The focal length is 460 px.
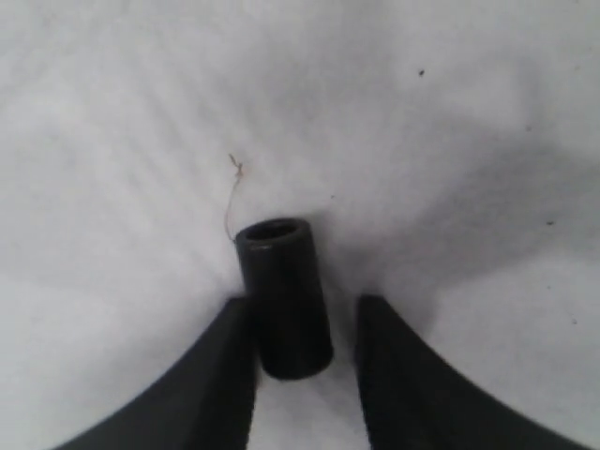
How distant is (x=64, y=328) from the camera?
0.390ft

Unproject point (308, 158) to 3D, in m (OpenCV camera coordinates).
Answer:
(0.002, -0.011, 0.107)

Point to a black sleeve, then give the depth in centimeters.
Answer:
(284,296), 9.9 centimeters

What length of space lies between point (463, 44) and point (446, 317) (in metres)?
0.066

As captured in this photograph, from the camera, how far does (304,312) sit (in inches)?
3.97

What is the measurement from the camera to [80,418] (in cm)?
12.7

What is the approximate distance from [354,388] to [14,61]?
99 mm

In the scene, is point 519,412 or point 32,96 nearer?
point 32,96

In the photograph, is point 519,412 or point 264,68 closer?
point 264,68

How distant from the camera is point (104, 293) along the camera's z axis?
116mm

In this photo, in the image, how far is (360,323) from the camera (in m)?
0.099

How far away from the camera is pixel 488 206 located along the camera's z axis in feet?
0.363

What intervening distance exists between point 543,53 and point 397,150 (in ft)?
0.120

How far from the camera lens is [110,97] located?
0.336 feet

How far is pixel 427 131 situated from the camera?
10.5 cm

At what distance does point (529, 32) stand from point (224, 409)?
9.5 centimetres

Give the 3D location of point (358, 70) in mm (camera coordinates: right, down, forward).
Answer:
(13, -29, 101)
